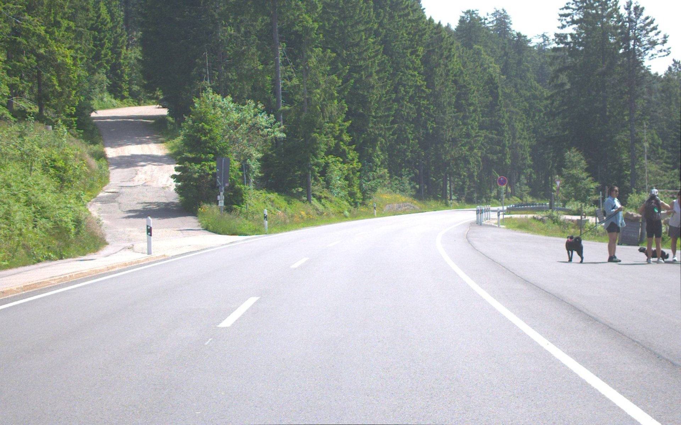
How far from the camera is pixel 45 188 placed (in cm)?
3450

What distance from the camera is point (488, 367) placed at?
419 inches

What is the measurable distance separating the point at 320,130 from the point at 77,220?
4508 cm

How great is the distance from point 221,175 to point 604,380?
160ft

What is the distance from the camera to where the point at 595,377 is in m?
10.1

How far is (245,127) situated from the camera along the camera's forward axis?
60334 mm

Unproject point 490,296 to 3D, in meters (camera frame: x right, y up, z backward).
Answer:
(2.25, -1.30, -18.00)

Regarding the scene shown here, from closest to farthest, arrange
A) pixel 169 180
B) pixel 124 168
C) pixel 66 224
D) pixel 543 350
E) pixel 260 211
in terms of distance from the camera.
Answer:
1. pixel 543 350
2. pixel 66 224
3. pixel 260 211
4. pixel 169 180
5. pixel 124 168

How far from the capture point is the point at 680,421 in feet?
27.0

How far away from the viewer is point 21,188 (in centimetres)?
3488

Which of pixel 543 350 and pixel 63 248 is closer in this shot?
pixel 543 350

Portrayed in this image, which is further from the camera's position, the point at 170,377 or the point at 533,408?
the point at 170,377

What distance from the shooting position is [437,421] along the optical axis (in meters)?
8.13

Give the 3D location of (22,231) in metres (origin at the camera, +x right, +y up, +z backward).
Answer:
(-7.86, -0.57, -30.30)

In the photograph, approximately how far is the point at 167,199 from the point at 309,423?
2147 inches

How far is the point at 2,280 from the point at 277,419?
14853 mm

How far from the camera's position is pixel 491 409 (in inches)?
337

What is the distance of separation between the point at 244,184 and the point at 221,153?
74.5 inches

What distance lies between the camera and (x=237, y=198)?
2320 inches

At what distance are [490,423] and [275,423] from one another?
56.9 inches

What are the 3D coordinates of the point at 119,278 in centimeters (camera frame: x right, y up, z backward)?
(-421, -134, -2336)

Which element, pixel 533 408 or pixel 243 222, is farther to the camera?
pixel 243 222

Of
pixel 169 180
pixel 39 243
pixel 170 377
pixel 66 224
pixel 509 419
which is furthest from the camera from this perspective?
pixel 169 180
